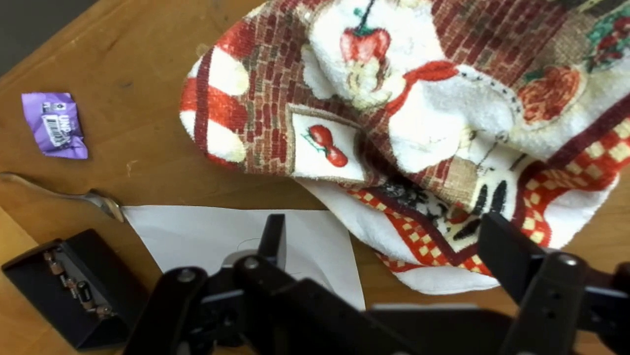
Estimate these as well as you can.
Which way should the towel at 436,109 slide to reach the farther side edge of the photo, left or right? left
To drag the purple packet at 51,115 toward the middle of the image, which side of it do you hold, right or left? right
